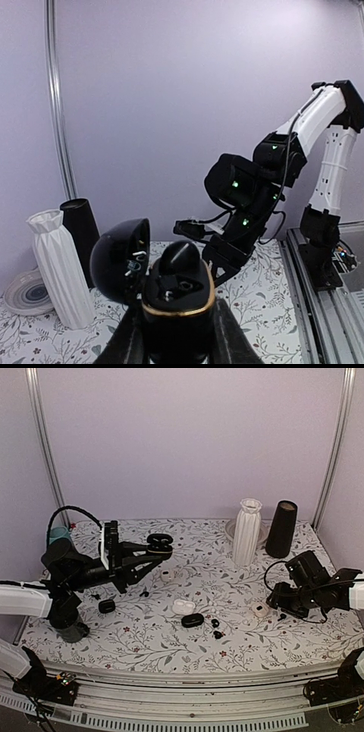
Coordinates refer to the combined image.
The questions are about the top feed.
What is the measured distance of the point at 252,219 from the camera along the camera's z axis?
0.389 metres

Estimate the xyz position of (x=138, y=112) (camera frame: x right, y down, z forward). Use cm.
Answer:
(-13.4, -21.3, 76.9)

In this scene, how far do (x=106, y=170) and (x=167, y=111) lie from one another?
0.942 ft

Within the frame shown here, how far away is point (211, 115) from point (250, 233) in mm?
433

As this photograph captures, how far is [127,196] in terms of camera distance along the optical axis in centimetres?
84.8

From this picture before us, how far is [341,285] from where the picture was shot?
0.457 meters

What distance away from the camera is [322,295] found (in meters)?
0.447

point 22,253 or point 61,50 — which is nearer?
point 22,253

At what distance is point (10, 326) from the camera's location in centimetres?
42.0

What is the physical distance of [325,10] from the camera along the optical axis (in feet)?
1.859

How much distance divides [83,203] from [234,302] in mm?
395

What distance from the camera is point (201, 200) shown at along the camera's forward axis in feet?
2.614

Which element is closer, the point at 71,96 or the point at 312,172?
the point at 312,172

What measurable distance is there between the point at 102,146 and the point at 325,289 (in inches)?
29.70

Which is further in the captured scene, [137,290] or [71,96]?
[71,96]

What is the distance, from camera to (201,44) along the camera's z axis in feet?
2.222

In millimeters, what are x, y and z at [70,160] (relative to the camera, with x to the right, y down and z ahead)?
(-396, -74, 863)
